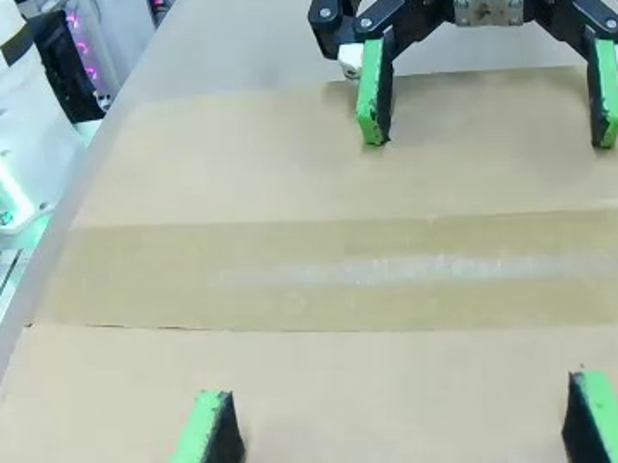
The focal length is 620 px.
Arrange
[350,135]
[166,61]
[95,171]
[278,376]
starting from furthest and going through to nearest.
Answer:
[166,61] > [95,171] > [350,135] > [278,376]

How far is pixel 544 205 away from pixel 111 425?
0.160 meters

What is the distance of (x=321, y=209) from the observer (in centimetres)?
22.5

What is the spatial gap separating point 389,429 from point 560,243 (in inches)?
3.38

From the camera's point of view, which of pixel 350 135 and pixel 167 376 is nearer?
pixel 167 376

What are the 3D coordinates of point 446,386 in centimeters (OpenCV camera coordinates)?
(3.8, 4.3, 16.8)

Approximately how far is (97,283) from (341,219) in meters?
0.090

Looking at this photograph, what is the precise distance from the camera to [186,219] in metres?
0.231

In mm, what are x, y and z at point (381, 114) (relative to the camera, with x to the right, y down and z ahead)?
(28, -46, 241)

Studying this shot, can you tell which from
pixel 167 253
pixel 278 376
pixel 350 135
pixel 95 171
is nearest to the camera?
pixel 278 376

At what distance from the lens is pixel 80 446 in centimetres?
16.7

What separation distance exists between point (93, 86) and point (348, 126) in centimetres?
225.0

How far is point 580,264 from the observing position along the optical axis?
0.618ft

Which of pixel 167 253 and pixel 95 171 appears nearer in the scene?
pixel 167 253

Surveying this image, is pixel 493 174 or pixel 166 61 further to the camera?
pixel 166 61

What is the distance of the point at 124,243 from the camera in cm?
22.5

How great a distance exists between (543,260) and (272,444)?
0.336ft

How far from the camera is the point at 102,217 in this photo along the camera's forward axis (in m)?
0.238

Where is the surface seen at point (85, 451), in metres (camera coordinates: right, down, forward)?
(-0.065, 0.063, 0.165)

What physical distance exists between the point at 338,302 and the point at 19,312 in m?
0.258

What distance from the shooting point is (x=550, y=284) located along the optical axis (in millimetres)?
185

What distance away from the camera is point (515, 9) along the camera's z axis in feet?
0.857

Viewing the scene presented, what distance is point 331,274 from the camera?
203mm
